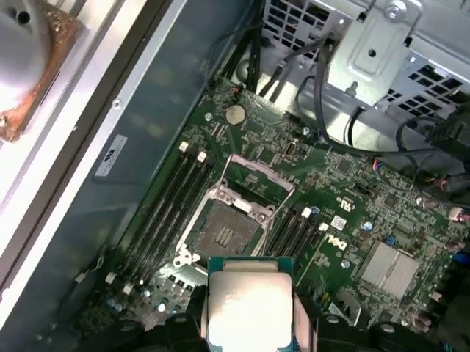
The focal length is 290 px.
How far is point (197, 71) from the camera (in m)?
0.26
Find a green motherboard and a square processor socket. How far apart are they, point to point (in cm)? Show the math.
Green motherboard: pixel (248, 183), depth ≈ 29.9 cm
Square processor socket: pixel (229, 230), depth ≈ 29.6 cm
Offset in the image plane ≈ 5.1 cm
Depth offset = 29.9 − 29.6 = 0.3 cm
Total distance = √(offset in the image plane² + depth offset²) = √(5.1² + 0.3²) = 5.1 cm
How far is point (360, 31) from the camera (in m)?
0.22
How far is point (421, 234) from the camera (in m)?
0.29
